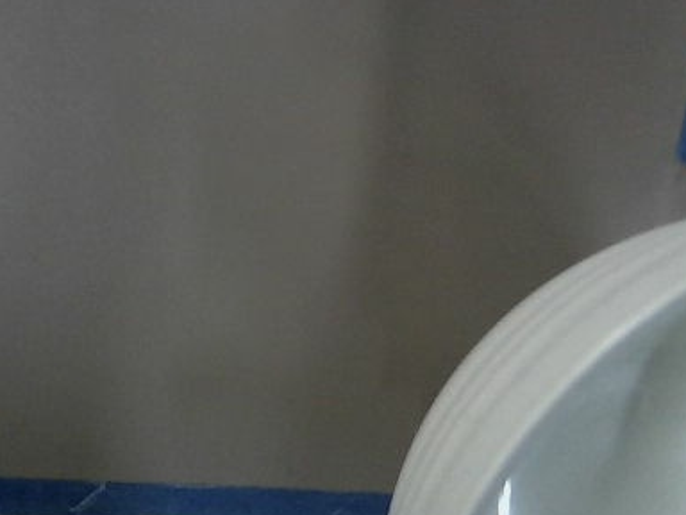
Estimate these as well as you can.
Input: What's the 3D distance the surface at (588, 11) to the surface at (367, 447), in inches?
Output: 4.7 inches or so.
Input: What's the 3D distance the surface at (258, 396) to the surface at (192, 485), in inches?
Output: 1.1 inches or so.
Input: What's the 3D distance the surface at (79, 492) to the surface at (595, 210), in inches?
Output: 5.7 inches or so.
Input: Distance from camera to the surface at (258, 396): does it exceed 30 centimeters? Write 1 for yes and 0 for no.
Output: 0
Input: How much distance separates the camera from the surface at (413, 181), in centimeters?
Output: Close to 20.1 centimeters.
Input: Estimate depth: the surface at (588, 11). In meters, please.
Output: It's about 0.204 meters away.
